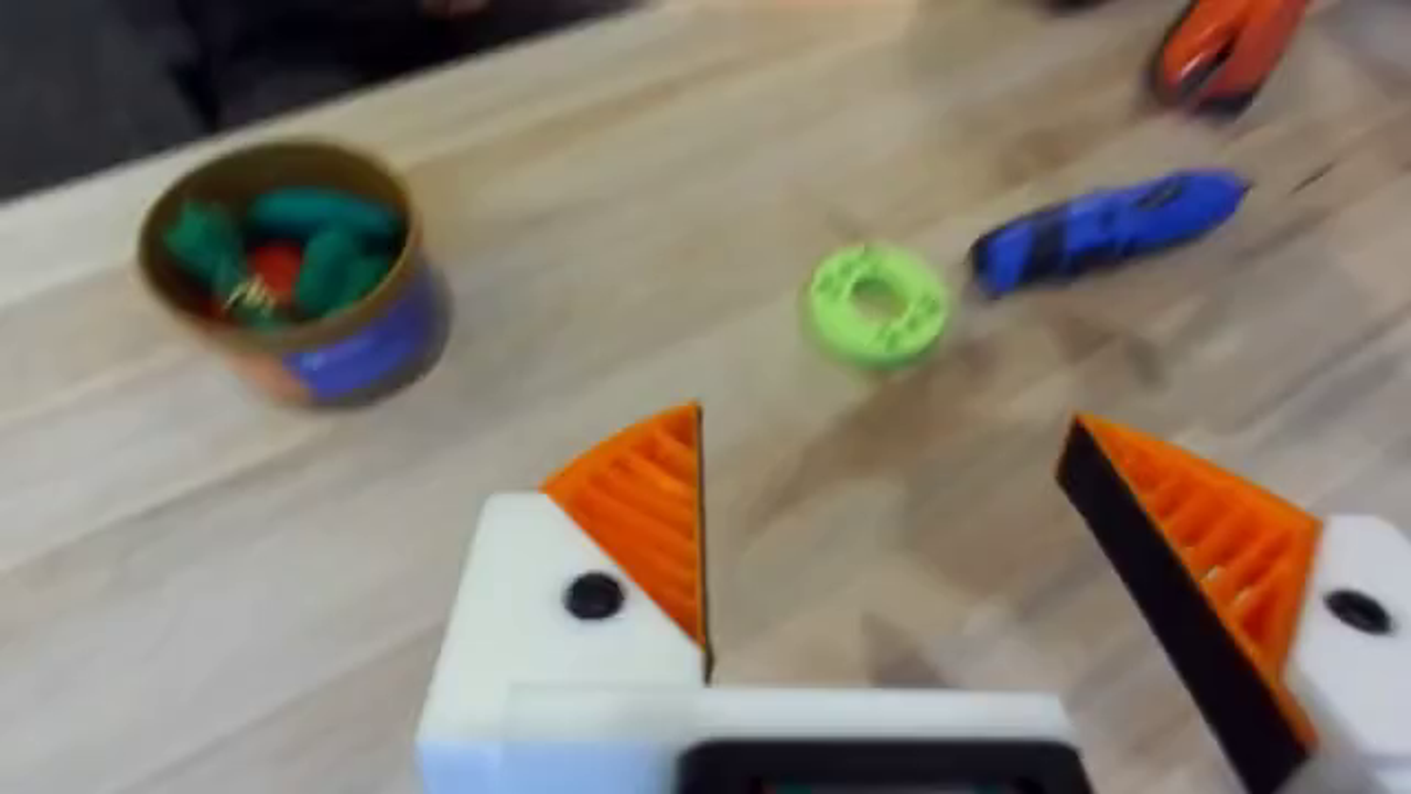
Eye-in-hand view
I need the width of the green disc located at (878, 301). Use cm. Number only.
8.6
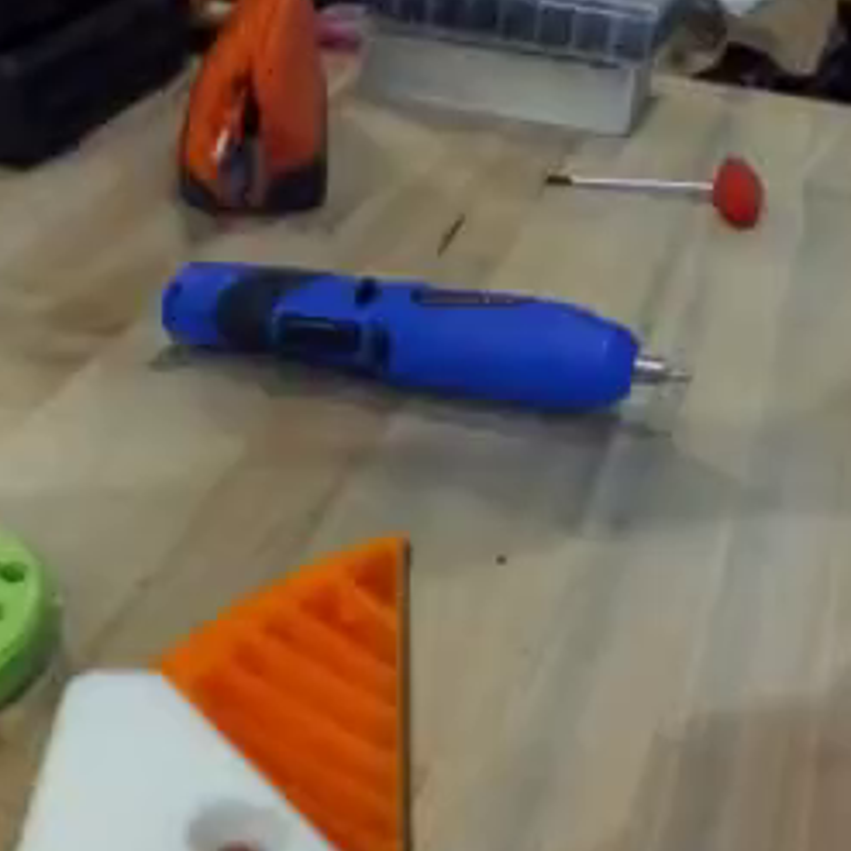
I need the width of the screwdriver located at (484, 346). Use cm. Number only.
4.1
